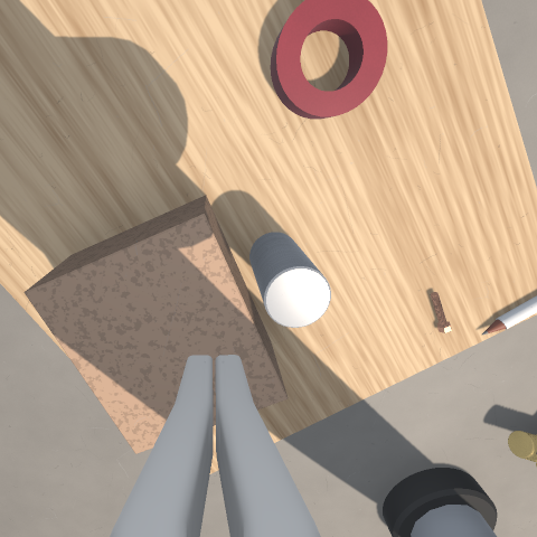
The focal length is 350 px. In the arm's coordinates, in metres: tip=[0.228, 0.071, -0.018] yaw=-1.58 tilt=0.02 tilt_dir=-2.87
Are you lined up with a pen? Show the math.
Pen: at (536, 304)
Going straight down, the gripper lands at: (213, 305)
Gap right in the picture ≈ 0.223 m
Gap up in the picture ≈ -0.029 m
Picture right, in the arm's axes = (cos(yaw), sin(yaw)) = (cos(-1.58), sin(-1.58)) = (-0.009, -1.000)
Picture up, in the arm's axes = (-sin(yaw), cos(yaw)) = (1.000, -0.009)
Move = gap right * picture right + gap up * picture up = 0.223 * (-0.009, -1.000) + (-0.029) * (1.000, -0.009) = (-0.031, -0.223) m
Goal = tip + move = (0.228, 0.071) + (-0.031, -0.223) = (0.197, -0.152) m
Length of the move = sqrt((-0.031)^2 + (-0.223)^2) = 0.225 m
Lined up (within 0.02 m)? 0.225 >= 0.02, so no
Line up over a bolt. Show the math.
Bolt: at (440, 314)
Going straight down, the gripper lands at: (213, 305)
Gap right in the picture ≈ 0.158 m
Gap up in the picture ≈ -0.037 m
Picture right, in the arm's axes = (cos(yaw), sin(yaw)) = (cos(-1.58), sin(-1.58)) = (-0.009, -1.000)
Picture up, in the arm's axes = (-sin(yaw), cos(yaw)) = (1.000, -0.009)
Move = gap right * picture right + gap up * picture up = 0.158 * (-0.009, -1.000) + (-0.037) * (1.000, -0.009) = (-0.038, -0.158) m
Goal = tip + move = (0.228, 0.071) + (-0.038, -0.158) = (0.190, -0.087) m
Length of the move = sqrt((-0.038)^2 + (-0.158)^2) = 0.163 m
Lined up to begin with (within 0.02 m)? 0.163 >= 0.02, so no
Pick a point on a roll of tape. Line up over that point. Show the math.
Roll of tape: at (359, 45)
Going straight down, the gripper lands at: (213, 305)
Gap right in the picture ≈ 0.076 m
Gap up in the picture ≈ 0.124 m
Picture right, in the arm's axes = (cos(yaw), sin(yaw)) = (cos(-1.58), sin(-1.58)) = (-0.009, -1.000)
Picture up, in the arm's axes = (-sin(yaw), cos(yaw)) = (1.000, -0.009)
Move = gap right * picture right + gap up * picture up = 0.076 * (-0.009, -1.000) + 0.124 * (1.000, -0.009) = (0.123, -0.077) m
Goal = tip + move = (0.228, 0.071) + (0.123, -0.077) = (0.351, -0.006) m
Length of the move = sqrt(0.123^2 + (-0.077)^2) = 0.145 m
Lined up to begin with (within 0.02 m)? 0.145 >= 0.02, so no
